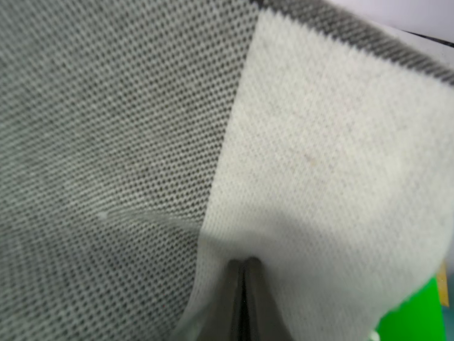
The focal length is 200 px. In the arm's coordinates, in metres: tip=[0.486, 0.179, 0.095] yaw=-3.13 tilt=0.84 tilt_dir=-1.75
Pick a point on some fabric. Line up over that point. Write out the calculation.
Fabric: at (200, 122)
Where the gripper would land: (243, 272)
Gap right in the image ≈ -0.023 m
Gap up in the image ≈ 0.047 m
Image right, in the arm's axes = (cos(yaw), sin(yaw)) = (cos(-3.13), sin(-3.13)) = (-1.000, -0.012)
Image up, in the arm's axes = (-sin(yaw), cos(yaw)) = (0.012, -1.000)
Move = gap right × image right + gap up × image up = -0.023 × (-1.000, -0.012) + 0.047 × (0.012, -1.000) = (0.024, -0.047) m
New position = tip + move = (0.486, 0.179) + (0.024, -0.047) = (0.510, 0.132) m
Length of the move = √(0.024² + (-0.047)²) = 0.053 m
Lined up before the move (within 0.02 m)? 0.053 ≥ 0.02, so no
